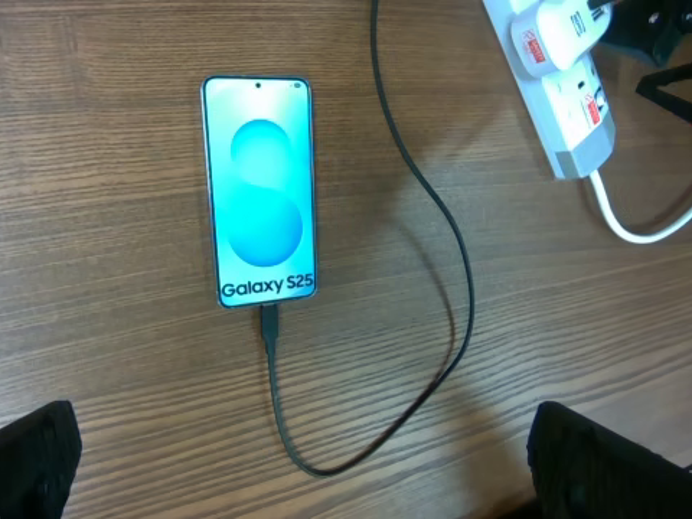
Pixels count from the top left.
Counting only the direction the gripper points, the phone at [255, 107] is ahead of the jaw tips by 23.4 cm.
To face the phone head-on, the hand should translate 3.3 cm left and 3.0 cm up.
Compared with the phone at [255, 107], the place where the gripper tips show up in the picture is lower.
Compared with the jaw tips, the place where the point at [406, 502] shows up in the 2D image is lower.
